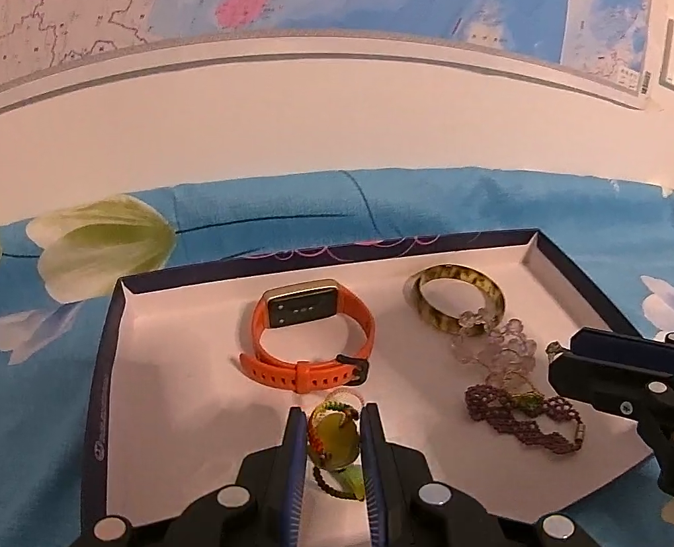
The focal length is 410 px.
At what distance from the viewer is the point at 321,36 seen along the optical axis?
255 mm

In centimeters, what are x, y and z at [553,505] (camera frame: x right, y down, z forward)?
(10.1, 10.4, 14.5)

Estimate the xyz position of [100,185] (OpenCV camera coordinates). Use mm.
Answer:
(-180, -72, 269)

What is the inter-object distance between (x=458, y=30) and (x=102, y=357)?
1.078ft

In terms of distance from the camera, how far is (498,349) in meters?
0.216

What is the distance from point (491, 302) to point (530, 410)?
0.268 ft

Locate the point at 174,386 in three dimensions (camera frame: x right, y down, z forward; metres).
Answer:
(-0.083, 0.056, 0.190)

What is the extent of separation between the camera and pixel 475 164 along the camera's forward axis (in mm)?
345

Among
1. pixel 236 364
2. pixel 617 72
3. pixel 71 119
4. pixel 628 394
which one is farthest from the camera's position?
pixel 617 72

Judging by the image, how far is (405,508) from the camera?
7.3 centimetres

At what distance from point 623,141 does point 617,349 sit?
364 mm

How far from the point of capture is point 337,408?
12.1 centimetres

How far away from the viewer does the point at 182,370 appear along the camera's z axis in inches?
7.83

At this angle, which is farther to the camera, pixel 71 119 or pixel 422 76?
pixel 422 76

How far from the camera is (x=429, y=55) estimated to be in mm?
280

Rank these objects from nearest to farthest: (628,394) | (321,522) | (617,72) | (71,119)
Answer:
(628,394) → (321,522) → (71,119) → (617,72)

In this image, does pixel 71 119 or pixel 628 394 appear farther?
pixel 71 119

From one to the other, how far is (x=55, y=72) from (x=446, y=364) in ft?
1.064

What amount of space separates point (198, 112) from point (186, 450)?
8.79 inches

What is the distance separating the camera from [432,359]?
21.7 centimetres

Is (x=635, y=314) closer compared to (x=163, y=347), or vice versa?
(x=163, y=347)

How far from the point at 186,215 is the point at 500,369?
235mm

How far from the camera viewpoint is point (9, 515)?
0.118 m
